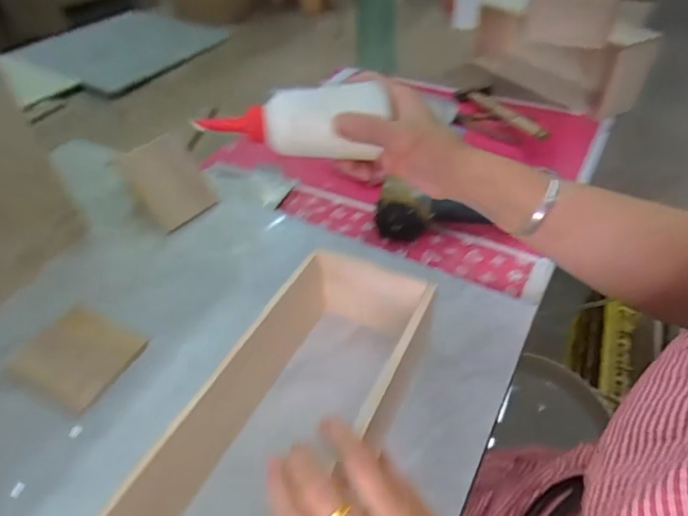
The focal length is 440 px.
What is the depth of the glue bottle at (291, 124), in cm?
36.6
